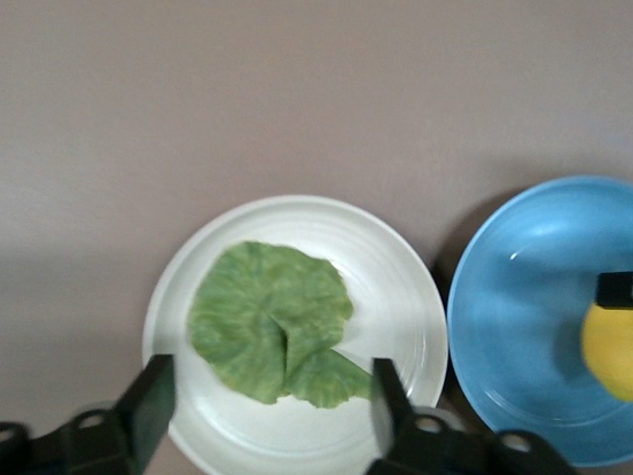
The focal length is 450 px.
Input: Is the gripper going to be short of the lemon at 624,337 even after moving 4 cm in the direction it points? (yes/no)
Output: yes
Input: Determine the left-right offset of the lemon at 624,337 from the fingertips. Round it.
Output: 0.20 m right
